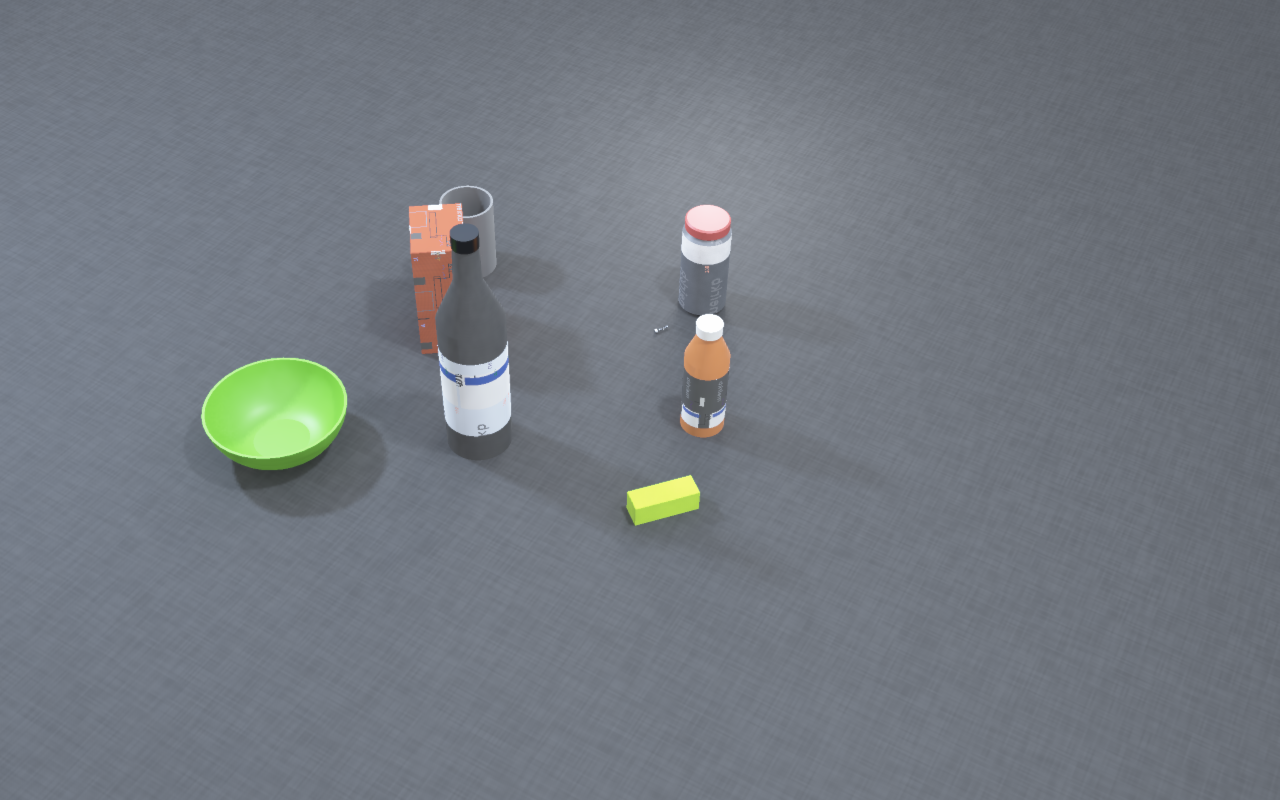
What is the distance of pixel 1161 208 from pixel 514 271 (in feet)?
3.020

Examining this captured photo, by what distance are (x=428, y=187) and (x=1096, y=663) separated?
110.0 centimetres

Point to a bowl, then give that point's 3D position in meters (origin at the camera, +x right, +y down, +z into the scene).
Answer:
[275, 413], at (-0.429, 0.016, 1.670)

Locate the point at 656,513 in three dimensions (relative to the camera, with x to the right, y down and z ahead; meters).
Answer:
(0.018, 0.125, 1.567)

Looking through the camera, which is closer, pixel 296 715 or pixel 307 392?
pixel 296 715

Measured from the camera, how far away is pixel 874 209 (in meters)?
1.992

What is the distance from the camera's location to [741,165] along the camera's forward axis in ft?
6.755

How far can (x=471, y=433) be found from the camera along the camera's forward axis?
1.602 m

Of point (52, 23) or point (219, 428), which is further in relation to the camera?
point (52, 23)

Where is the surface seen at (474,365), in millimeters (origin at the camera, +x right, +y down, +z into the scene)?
(-178, -37, 1528)

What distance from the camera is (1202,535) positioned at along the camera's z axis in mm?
1581

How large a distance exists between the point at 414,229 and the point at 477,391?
0.243 m

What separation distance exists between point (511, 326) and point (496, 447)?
0.738 ft

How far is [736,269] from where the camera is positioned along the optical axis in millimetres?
1890

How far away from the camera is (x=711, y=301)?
5.903 ft

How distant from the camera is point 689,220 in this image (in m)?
1.737

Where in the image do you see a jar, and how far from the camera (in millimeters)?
(705, 260), 1750 millimeters

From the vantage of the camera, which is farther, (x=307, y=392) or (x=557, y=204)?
(x=557, y=204)

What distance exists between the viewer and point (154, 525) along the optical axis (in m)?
1.552
